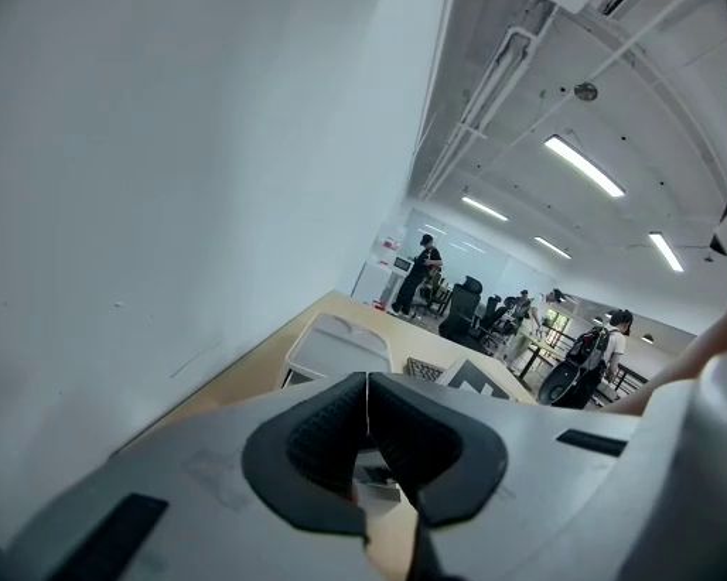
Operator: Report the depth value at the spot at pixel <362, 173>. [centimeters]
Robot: 65.2 cm.
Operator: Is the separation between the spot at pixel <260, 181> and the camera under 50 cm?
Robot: Yes.
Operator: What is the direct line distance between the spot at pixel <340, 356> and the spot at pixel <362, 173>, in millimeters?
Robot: 580 mm.
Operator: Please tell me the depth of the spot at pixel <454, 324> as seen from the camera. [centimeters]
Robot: 226.2 cm.
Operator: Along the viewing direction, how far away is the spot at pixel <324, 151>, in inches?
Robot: 13.7 in.
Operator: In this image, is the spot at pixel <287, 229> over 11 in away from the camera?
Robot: Yes.
